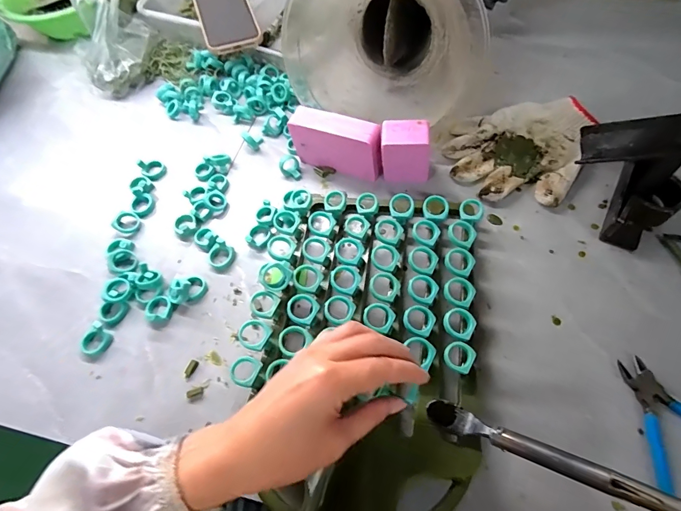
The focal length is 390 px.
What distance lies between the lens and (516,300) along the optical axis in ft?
1.285

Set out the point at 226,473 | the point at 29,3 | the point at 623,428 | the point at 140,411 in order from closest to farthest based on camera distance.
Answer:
the point at 226,473 < the point at 623,428 < the point at 140,411 < the point at 29,3

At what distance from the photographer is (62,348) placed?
446 millimetres

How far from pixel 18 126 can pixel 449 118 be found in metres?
0.635

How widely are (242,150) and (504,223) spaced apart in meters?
0.361

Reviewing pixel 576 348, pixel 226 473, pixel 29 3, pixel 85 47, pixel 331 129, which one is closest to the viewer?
pixel 226 473

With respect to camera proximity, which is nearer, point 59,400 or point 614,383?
point 614,383

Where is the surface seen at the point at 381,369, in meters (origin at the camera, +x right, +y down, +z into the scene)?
(0.030, 0.078, 0.266)

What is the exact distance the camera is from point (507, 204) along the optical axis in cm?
45.0

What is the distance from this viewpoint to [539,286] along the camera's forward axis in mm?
395

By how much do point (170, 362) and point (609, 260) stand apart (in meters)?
0.476

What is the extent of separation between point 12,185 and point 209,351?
1.286 ft

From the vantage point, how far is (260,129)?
558mm

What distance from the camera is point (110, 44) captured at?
1.990ft

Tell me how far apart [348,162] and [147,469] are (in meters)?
0.362

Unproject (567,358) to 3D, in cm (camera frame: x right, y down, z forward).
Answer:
(21.8, 9.8, 35.3)

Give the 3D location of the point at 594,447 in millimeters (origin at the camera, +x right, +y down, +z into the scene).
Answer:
(220, 165, 317)

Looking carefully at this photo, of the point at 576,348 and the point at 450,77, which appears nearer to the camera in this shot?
the point at 576,348

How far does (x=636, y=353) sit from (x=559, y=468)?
0.582 ft

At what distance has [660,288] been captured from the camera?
369 millimetres

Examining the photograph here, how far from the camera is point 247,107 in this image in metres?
0.575

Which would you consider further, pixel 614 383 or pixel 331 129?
pixel 331 129

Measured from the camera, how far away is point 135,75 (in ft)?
2.024
